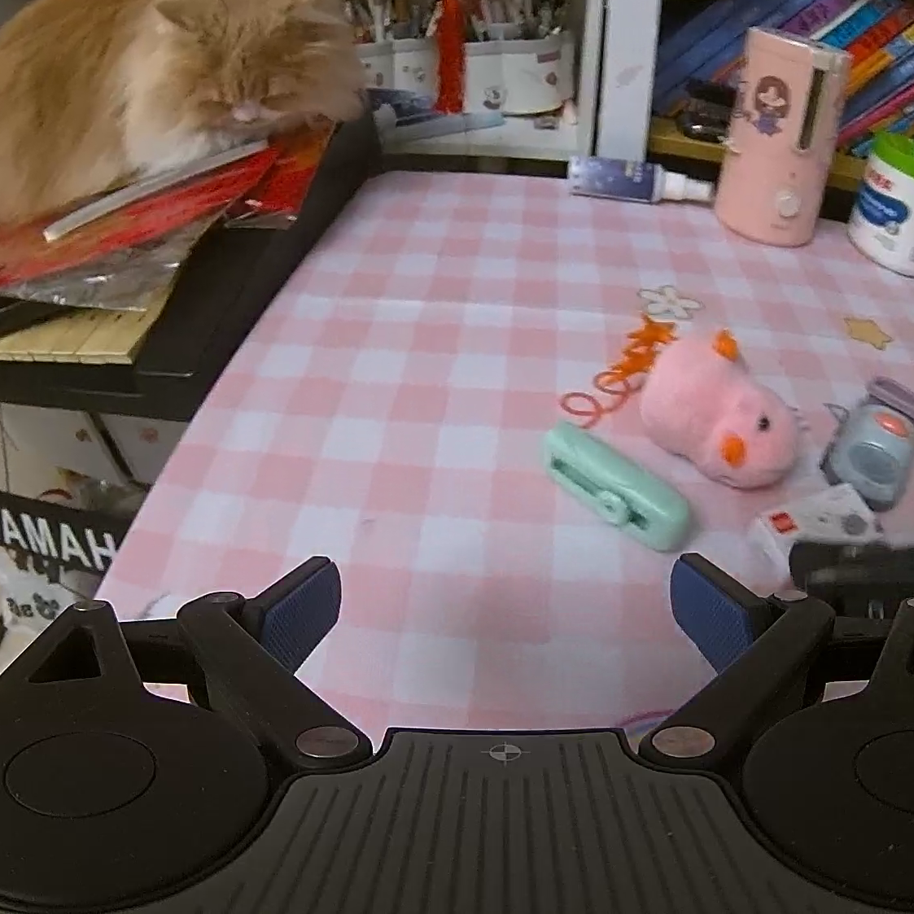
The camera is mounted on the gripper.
Next: overall length of the mint green case @ <615, 496>.
Answer:
About 7.2 cm, I think.
Which is farther out, the spray bottle @ <636, 182> or the small white box @ <813, 519>?
Answer:
The spray bottle lies farther out.
Quick check: width of the mint green case @ <615, 496>?
Answer:
The mint green case @ <615, 496>: about 2.7 cm.
Compare the depth of the mint green case @ <615, 496> and the cat @ <140, 67>; which is closer to the camera?
Answer:
Should be the mint green case.
As seen in the photo, which lies farther from the camera: the blue-grey toy truck @ <875, 442> or the pink dispenser @ <783, 133>?
Answer:
The pink dispenser lies farther out.
Is it the pink plush chick @ <721, 416> or the green-lidded tub @ <908, 206> that's farther from the camera?
Answer:
The green-lidded tub is more distant.
